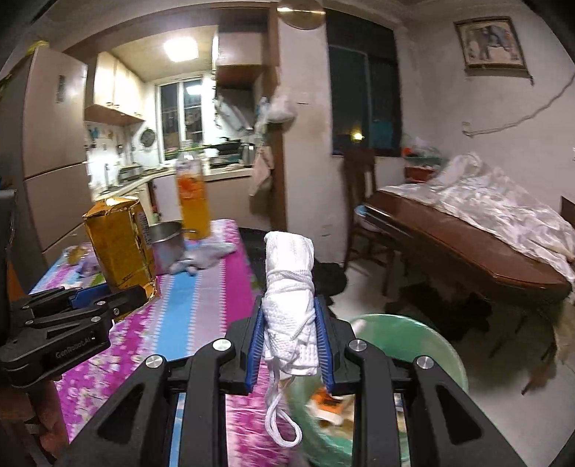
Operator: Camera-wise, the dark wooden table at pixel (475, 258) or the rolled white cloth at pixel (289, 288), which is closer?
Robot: the rolled white cloth
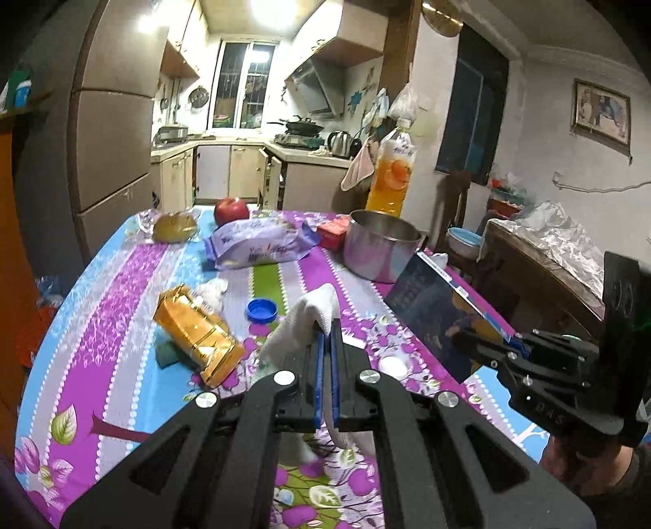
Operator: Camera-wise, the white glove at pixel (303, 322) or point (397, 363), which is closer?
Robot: the white glove at pixel (303, 322)
